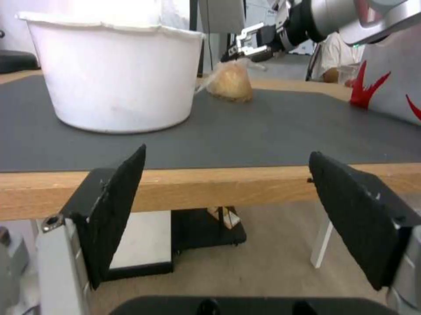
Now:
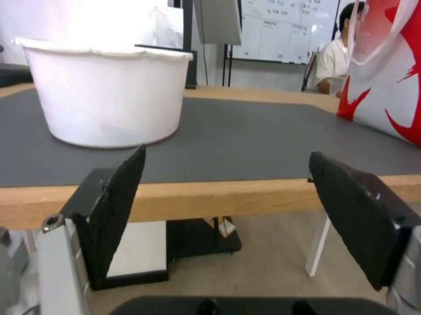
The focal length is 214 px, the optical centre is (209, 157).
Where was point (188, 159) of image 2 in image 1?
[205, 145]
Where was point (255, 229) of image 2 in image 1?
[260, 221]
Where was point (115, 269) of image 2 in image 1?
[120, 261]
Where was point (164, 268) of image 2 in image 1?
[169, 260]
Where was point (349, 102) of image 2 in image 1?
[365, 88]
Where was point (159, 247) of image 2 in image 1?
[164, 239]
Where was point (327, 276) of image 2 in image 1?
[333, 268]
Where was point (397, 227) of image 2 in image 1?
on the gripper
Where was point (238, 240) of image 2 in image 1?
[243, 231]
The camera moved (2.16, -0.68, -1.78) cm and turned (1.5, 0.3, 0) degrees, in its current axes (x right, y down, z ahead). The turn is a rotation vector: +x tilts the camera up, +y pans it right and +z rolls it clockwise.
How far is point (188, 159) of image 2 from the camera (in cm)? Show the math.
In image 1: (205, 145)
Lens distortion: small
Corrected for the turn = (205, 145) rotated by (-1.5, -0.3, 0) degrees = (204, 151)
Parallax in x = 204 - 188 = 16 px
Pixels from centre = 204 - 209 = -5 px
Depth = (focal length · move right - pixels from centre · move ahead) / parallax = (214 · 2.16 - (-5) · (-1.78)) / 16 = (462.24 - 8.9) / 16 = 453.34 / 16 = 28.3 cm
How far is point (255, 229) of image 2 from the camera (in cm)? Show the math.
In image 1: (260, 221)
Lens distortion: small, but non-square pixels can throw off triangulation
Depth by eye ≈ 149.6 cm
